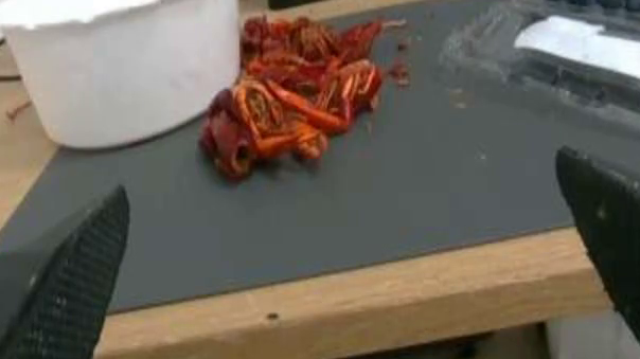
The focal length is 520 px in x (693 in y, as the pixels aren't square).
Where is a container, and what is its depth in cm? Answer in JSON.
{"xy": [125, 47], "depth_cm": 39.3}
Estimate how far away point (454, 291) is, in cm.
24.5
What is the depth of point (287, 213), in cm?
31.5
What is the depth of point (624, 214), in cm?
9.9
